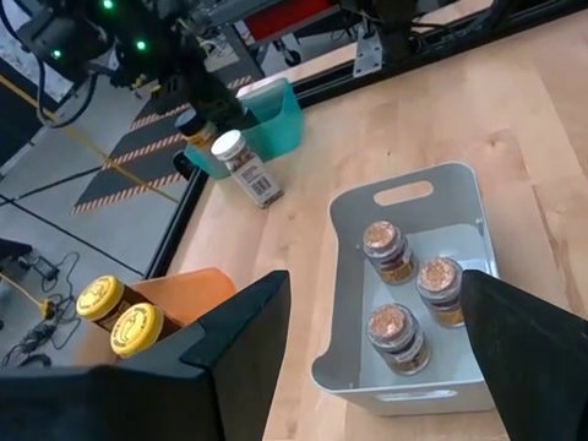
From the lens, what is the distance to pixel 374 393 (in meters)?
0.25

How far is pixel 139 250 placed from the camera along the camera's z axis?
2.38 meters

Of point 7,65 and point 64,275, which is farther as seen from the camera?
point 7,65

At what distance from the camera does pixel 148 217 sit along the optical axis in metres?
2.58

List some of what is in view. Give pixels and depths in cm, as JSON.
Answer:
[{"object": "black-lidded spice jar", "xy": [194, 125], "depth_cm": 62.7}]

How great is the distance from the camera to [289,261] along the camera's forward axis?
0.48 metres

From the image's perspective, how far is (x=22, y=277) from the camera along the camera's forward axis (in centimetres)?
288.7

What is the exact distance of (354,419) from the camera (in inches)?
12.67

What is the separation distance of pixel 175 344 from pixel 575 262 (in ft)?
1.14

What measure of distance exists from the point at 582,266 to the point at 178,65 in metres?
0.53

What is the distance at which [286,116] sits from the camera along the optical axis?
24.23 inches

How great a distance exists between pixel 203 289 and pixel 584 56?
531 mm

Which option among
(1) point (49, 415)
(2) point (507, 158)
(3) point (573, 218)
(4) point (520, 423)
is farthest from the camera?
(2) point (507, 158)

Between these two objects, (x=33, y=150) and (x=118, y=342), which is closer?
(x=118, y=342)

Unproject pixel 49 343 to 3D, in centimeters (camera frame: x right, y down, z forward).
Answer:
(-127.0, 64.6, 220.3)

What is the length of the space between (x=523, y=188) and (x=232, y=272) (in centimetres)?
35.6

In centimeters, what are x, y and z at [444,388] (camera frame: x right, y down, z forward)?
(9.2, 10.3, 23.2)

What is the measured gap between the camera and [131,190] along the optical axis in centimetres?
295.3
